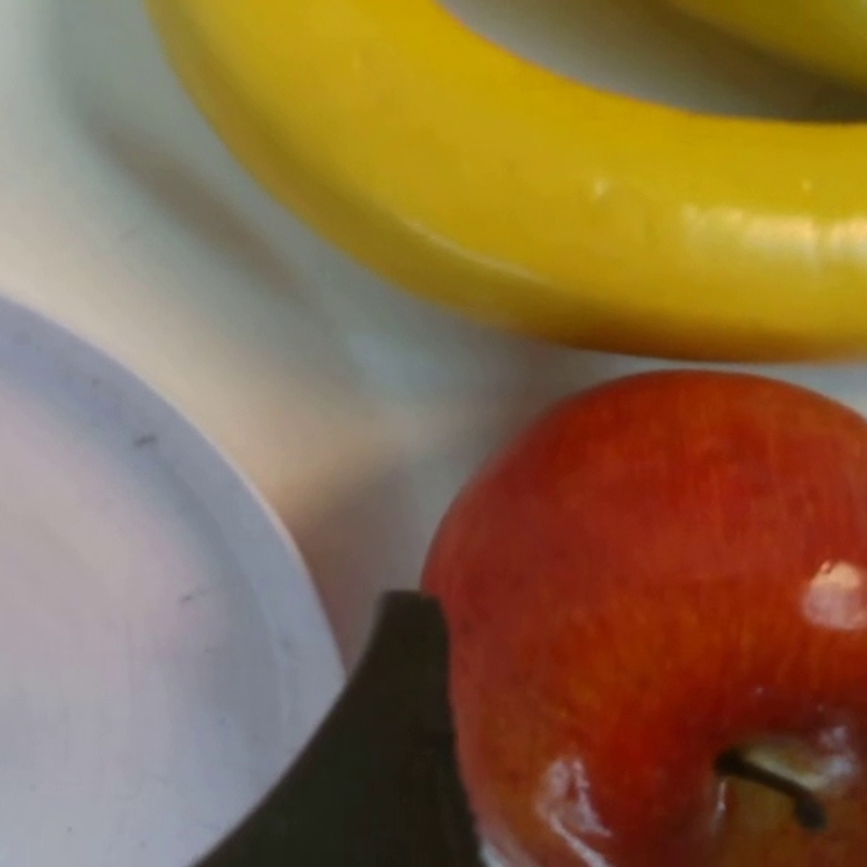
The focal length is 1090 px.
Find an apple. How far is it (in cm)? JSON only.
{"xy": [690, 578], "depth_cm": 13.2}
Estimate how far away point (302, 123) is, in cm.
14.8
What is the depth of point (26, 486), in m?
0.197
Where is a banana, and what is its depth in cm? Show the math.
Position in the image: (566, 212)
Endpoints: (510, 328), (570, 82)
Apparent span = sqrt((570 - 510)^2 + (328 - 82)^2) = 253 px
Real span: about 3.5 cm
Distance = focal length * real span / apparent span = 1090 * 3.5 / 253 = 15.1 cm
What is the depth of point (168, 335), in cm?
19.1
